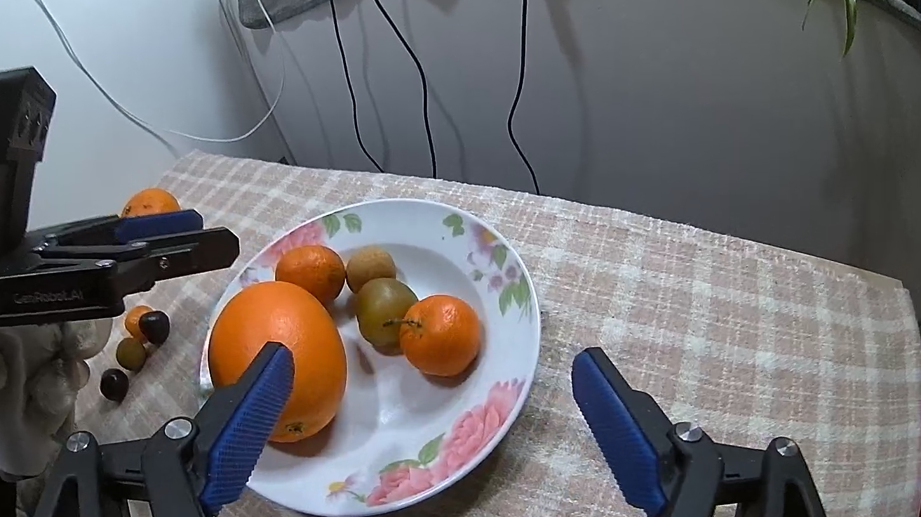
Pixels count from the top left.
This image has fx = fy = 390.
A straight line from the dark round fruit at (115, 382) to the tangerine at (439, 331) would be 9.4 inches long.
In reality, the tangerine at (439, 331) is 1.4 inches wide.
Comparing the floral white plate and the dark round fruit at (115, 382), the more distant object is the dark round fruit.
